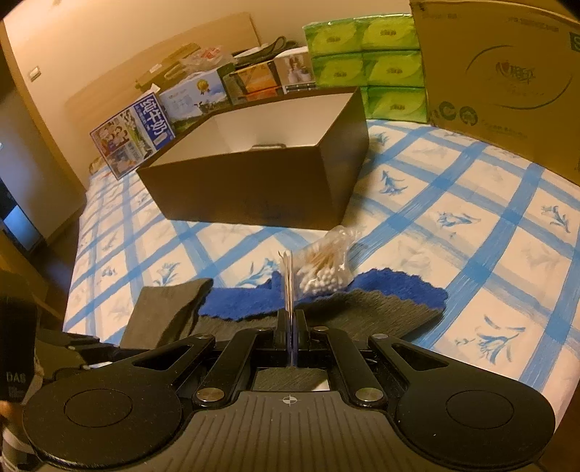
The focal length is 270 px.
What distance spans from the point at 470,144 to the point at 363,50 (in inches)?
11.61

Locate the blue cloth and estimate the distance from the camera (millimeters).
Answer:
(239,303), 252 millimeters

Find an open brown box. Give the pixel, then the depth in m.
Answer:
[253, 189], 0.331 m

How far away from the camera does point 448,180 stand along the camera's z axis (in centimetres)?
33.4

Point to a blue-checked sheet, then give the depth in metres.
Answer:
(471, 202), 0.294 metres

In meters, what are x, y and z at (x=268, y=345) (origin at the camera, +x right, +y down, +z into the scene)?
(-0.007, 0.034, 0.093)

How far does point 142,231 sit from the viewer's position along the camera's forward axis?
48.4cm

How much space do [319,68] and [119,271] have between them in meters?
0.605

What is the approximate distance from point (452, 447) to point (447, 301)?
22.2cm

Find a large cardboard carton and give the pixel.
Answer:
[507,83]

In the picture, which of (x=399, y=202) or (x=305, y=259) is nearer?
(x=305, y=259)

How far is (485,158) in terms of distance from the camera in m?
0.338

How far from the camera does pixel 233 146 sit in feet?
1.946

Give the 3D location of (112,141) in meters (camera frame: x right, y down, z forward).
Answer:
(-0.628, -0.385, 0.754)

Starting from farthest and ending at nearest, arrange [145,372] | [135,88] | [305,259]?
[135,88] > [305,259] > [145,372]

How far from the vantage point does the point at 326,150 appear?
0.273m

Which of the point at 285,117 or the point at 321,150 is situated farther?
the point at 285,117

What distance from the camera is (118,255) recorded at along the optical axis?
453 mm

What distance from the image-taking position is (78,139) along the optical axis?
47.53 inches

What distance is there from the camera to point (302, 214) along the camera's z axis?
332mm

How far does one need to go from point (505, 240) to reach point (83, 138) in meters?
1.945
